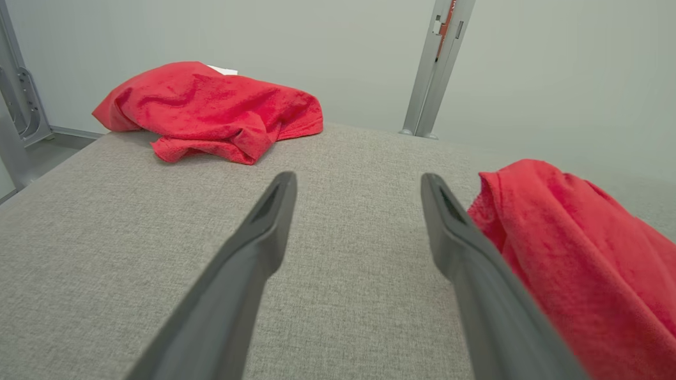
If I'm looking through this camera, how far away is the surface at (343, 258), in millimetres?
242 millimetres
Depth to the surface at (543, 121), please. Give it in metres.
0.709 metres
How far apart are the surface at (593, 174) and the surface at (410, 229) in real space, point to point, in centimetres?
34.3 centimetres
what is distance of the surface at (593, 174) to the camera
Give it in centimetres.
42.6 centimetres
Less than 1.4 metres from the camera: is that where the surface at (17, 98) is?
Yes
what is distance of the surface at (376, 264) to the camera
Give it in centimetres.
24.1 centimetres
